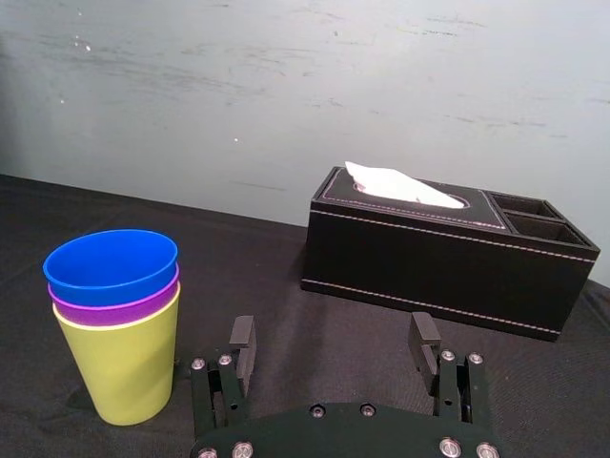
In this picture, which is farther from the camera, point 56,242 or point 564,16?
point 564,16

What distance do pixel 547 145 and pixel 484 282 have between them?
44.6cm

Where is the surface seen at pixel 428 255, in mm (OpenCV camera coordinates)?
(104, 18, 326)

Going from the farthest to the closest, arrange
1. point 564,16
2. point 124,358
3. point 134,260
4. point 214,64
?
point 214,64
point 564,16
point 134,260
point 124,358

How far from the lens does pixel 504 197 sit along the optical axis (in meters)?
0.411

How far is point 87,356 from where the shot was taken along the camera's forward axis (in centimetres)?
18.9

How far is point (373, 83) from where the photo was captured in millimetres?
650

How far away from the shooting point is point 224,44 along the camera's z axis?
0.677 meters

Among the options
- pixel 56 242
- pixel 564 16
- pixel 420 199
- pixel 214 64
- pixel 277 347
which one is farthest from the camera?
pixel 214 64

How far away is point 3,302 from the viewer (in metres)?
0.309

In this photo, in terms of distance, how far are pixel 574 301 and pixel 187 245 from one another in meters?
0.383

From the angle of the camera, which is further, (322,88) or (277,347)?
(322,88)

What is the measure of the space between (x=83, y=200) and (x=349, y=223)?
0.387 m

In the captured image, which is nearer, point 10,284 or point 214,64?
point 10,284

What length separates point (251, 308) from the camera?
1.105ft

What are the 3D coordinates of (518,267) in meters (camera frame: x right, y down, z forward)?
(0.176, 0.027, 0.312)

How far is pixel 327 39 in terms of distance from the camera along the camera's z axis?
0.638 meters

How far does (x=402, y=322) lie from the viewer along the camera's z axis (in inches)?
13.44

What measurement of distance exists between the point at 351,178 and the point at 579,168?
490 millimetres

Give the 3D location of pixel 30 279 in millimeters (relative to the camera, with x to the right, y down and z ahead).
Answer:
(-255, 40, 341)

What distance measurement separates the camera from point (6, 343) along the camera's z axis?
27.0 centimetres

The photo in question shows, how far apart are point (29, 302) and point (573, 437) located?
0.424 meters

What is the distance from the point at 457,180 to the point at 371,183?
0.392 meters
